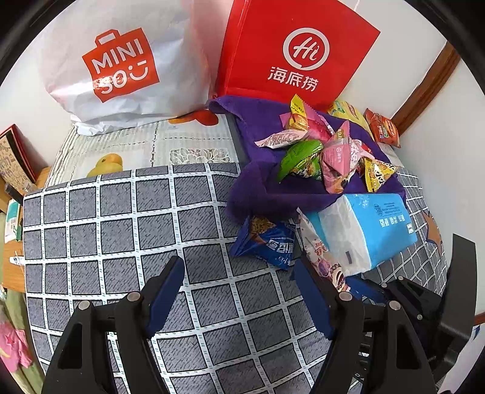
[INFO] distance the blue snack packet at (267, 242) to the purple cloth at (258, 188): 2 in
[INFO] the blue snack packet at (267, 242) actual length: 2 in
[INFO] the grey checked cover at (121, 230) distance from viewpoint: 6 in
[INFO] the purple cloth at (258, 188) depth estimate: 7 in
